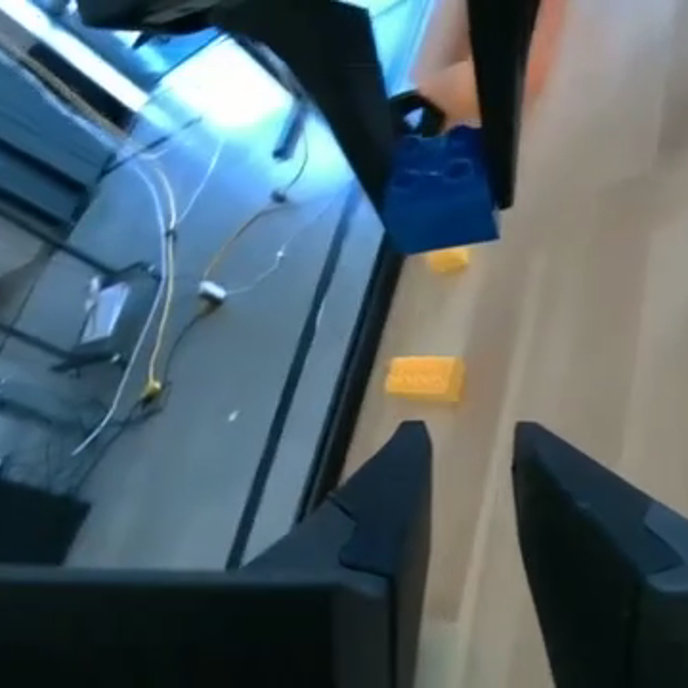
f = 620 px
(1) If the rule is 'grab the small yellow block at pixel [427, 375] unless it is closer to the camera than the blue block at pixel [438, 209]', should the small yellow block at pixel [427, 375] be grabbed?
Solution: Yes
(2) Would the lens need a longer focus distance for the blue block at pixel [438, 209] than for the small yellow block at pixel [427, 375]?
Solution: No
